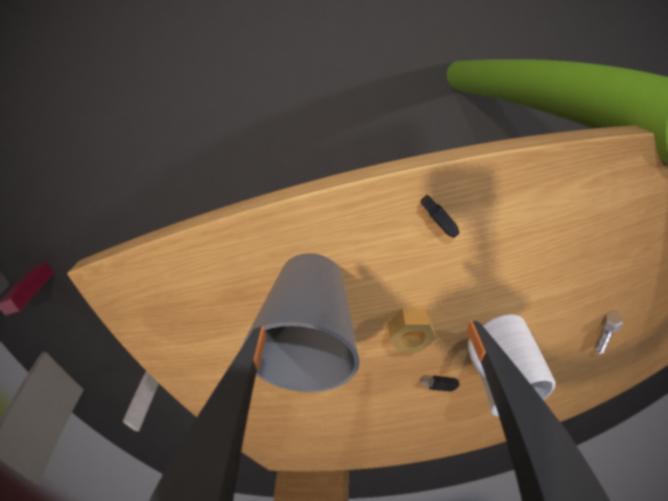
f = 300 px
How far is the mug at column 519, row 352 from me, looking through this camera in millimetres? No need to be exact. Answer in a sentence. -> In this image, the depth of the mug at column 519, row 352 is roughly 231 mm.
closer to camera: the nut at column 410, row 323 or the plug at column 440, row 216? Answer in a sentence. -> When the nut at column 410, row 323 and the plug at column 440, row 216 are compared by distance to the camera, the closer is the plug.
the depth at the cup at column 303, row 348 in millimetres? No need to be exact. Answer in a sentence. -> Measured from the camera, the cup at column 303, row 348 is 225 mm away.
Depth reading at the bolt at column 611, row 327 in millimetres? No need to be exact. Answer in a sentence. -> The bolt at column 611, row 327 has a depth from the camera of 260 mm.
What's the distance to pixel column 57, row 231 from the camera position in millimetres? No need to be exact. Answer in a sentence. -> In this image, the depth of pixel column 57, row 231 is roughly 1028 mm.
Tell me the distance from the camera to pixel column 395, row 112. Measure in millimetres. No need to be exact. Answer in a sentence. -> The z-distance from the camera to pixel column 395, row 112 is 780 mm.
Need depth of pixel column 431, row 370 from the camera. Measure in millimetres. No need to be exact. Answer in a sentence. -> Measured from the camera, pixel column 431, row 370 is 320 mm away.
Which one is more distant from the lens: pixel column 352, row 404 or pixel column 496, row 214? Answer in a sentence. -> From the camera's viewpoint, the farther of pixel column 352, row 404 and pixel column 496, row 214 is pixel column 352, row 404.
